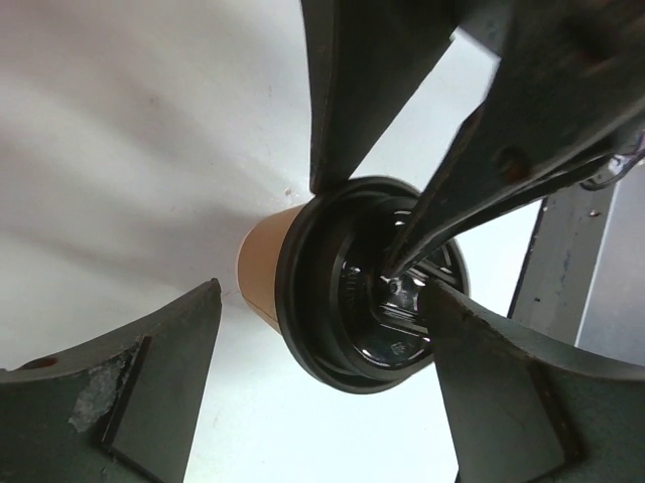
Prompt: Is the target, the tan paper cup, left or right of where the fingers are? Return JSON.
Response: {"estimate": "left"}

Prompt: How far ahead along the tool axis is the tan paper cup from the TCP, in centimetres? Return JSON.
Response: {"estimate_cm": 4.0}

